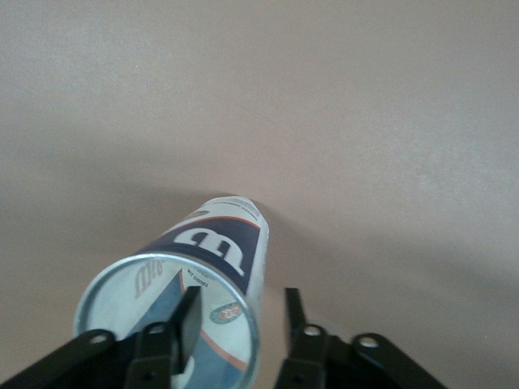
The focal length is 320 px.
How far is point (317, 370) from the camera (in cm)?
8.8
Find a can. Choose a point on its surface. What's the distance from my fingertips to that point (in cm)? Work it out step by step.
Where the fingertips would meet: pixel (242, 316), depth ~ 16.4 cm
Can: pixel (213, 251), depth ~ 15.2 cm
Ahead = object depth - fingertip depth = 15.2 - 16.4 = -1.2 cm
Right of the fingertips ~ -1.3 cm
Down from the fingertips ~ -3.6 cm
Straight-line distance = sqrt(ahead**2 + right**2 + down**2) = sqrt((-1.2)**2 + (-1.3)**2 + (-3.6)**2) = 4.0 cm
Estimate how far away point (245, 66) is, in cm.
30.8
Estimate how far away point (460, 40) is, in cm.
29.6
